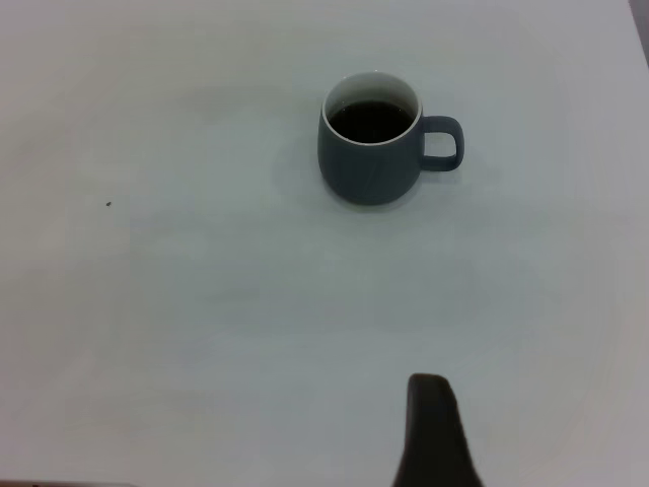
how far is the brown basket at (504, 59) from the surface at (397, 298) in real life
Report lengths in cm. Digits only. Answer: brown basket not found
